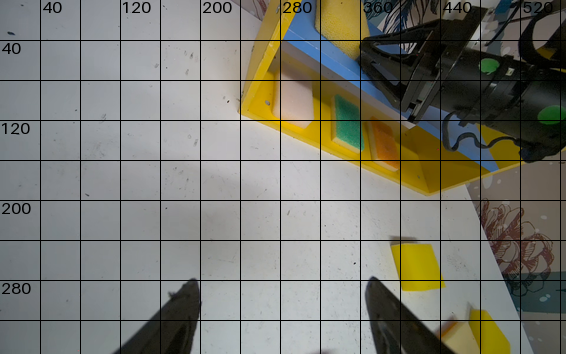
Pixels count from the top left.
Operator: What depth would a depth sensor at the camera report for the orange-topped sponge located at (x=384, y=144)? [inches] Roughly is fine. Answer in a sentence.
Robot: The depth of the orange-topped sponge located at (x=384, y=144) is 18 in.
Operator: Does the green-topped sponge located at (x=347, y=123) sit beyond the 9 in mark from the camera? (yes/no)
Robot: Yes.
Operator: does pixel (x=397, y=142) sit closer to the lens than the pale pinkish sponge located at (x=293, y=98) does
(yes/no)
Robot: No.
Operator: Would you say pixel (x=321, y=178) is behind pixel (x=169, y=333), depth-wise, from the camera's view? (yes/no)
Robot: Yes.
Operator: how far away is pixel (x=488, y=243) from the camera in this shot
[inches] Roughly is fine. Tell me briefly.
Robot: In camera coordinates, pixel (x=488, y=243) has a depth of 23 in.
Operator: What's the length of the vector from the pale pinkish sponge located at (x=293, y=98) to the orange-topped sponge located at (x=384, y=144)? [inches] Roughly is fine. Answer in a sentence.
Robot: The Euclidean distance from the pale pinkish sponge located at (x=293, y=98) to the orange-topped sponge located at (x=384, y=144) measures 10 in.
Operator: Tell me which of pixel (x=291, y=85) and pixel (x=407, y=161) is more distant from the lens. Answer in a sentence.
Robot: As for pixel (x=291, y=85) and pixel (x=407, y=161), the farther away is pixel (x=407, y=161).
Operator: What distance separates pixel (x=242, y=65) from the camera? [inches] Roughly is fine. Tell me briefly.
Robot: The range from the camera to pixel (x=242, y=65) is 15 in.
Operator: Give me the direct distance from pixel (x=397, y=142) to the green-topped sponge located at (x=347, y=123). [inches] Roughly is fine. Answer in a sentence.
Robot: distance from pixel (x=397, y=142) to the green-topped sponge located at (x=347, y=123) is roughly 8 in
